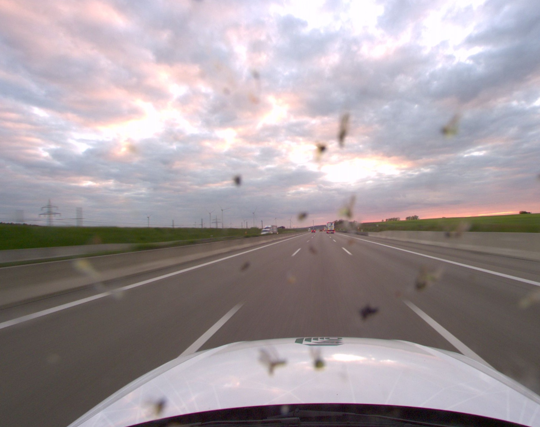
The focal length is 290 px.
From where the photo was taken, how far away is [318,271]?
32.5ft

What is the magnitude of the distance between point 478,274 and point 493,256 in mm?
6401

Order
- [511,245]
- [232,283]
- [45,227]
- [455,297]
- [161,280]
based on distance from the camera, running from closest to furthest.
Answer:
[455,297]
[232,283]
[161,280]
[511,245]
[45,227]

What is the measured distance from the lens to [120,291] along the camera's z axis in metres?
7.86

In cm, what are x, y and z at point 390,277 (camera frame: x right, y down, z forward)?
(364, 189, 810)

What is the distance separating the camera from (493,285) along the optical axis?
641 cm

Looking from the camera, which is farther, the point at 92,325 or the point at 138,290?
the point at 138,290

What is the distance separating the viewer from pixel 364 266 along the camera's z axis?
10605mm

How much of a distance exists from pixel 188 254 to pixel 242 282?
7432 mm

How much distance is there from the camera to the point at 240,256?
16550 mm

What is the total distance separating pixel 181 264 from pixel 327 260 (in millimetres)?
6536

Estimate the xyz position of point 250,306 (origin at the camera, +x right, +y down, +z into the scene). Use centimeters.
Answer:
(-33, 178, 563)

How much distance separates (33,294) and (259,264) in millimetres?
7069

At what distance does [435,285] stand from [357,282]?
1977 millimetres

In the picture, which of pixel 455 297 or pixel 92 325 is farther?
pixel 455 297

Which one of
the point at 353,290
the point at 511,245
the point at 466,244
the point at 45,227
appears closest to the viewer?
the point at 353,290

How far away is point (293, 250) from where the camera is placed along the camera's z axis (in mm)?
20070

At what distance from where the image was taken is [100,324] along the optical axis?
200 inches

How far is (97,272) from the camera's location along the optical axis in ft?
30.7

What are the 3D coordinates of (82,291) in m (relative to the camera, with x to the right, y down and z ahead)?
(-4.55, 1.94, 7.92)

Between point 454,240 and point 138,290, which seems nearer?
point 138,290

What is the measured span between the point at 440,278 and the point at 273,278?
4.99 m

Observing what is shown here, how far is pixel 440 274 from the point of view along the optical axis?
8231mm
